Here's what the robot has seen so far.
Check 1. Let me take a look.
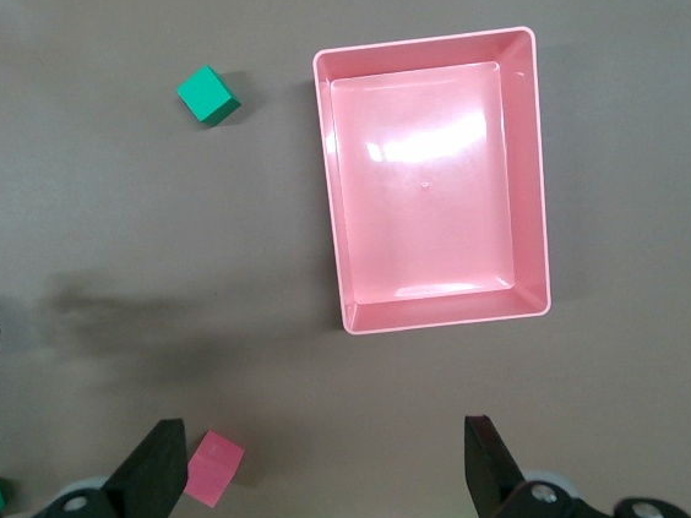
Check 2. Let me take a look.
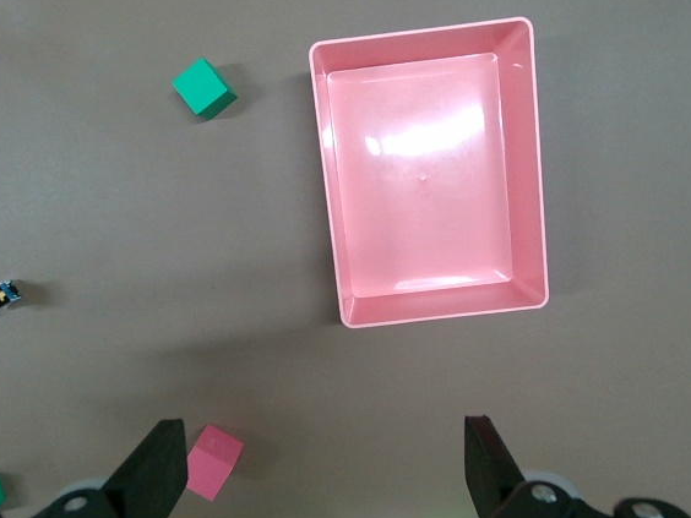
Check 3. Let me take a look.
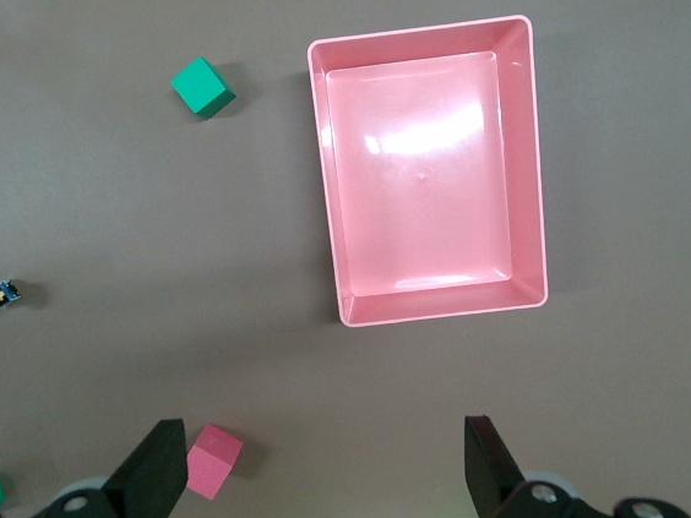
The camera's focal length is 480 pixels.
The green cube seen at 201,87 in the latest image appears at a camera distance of fifty-seven centimetres.
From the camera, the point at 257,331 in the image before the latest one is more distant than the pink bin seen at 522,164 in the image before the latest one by eleven centimetres.
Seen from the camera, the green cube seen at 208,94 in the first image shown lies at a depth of fifty-seven centimetres.
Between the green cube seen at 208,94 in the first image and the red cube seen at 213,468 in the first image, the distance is forty-eight centimetres.
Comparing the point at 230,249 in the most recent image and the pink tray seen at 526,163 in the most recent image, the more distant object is the point at 230,249 in the most recent image.
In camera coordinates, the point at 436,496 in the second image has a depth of seventy centimetres.
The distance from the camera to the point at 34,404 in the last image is seventy centimetres.
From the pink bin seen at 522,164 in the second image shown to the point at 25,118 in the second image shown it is sixty-four centimetres.
